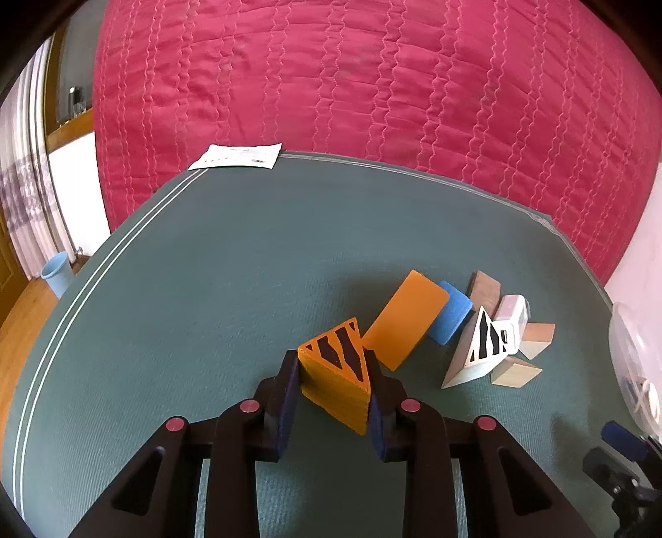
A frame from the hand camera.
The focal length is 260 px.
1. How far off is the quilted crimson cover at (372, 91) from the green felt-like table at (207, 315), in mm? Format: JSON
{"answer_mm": 441}
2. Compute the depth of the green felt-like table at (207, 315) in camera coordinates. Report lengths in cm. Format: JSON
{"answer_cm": 16}
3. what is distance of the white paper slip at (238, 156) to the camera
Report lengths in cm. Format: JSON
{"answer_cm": 36}
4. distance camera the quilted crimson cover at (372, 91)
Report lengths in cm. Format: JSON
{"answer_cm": 35}
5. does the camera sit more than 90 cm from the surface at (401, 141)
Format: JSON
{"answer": false}
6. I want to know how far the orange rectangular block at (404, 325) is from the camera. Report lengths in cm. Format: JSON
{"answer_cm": 15}
